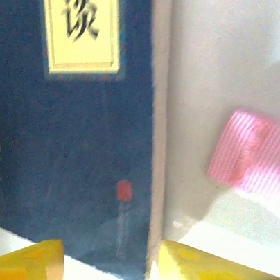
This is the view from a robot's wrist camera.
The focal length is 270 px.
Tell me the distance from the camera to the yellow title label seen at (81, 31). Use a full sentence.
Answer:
Measured from the camera, the yellow title label seen at (81, 31) is 8.7 cm away.
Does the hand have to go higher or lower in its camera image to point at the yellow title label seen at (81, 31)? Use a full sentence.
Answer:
Pointing the TCP at the yellow title label seen at (81, 31) means moving it in the image up.
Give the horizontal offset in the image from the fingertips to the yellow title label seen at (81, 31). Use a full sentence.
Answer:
Taken left-right from the claw, the yellow title label seen at (81, 31) is located 1.0 cm left.
